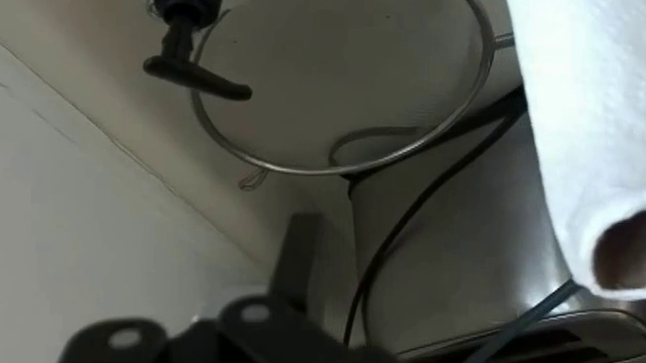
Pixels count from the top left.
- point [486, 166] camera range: 52 cm
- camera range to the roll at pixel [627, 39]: 17 cm
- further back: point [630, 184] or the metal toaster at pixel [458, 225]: the metal toaster at pixel [458, 225]
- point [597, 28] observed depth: 18 cm
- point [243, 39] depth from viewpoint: 48 cm
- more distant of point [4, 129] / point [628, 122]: point [4, 129]
